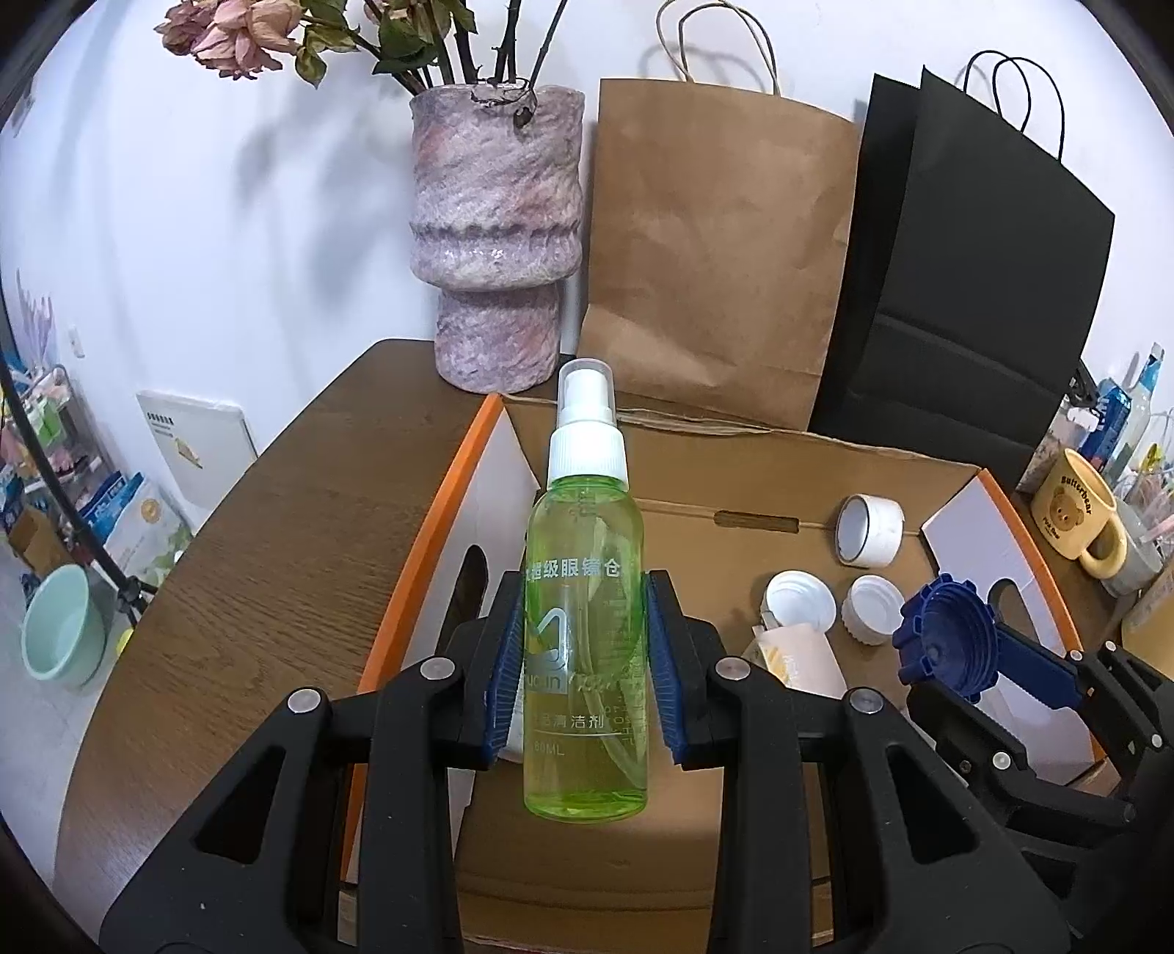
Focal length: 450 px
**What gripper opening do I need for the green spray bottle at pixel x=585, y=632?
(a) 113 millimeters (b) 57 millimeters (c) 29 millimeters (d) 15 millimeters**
(c) 29 millimeters

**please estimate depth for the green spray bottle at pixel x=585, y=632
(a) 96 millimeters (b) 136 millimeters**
(a) 96 millimeters

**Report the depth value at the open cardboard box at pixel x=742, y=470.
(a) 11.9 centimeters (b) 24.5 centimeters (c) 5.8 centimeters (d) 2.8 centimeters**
(b) 24.5 centimeters

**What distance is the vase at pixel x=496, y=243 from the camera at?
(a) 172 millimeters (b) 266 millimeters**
(b) 266 millimeters

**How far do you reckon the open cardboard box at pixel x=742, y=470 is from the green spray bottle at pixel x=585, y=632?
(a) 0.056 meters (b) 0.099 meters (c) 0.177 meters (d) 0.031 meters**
(c) 0.177 meters

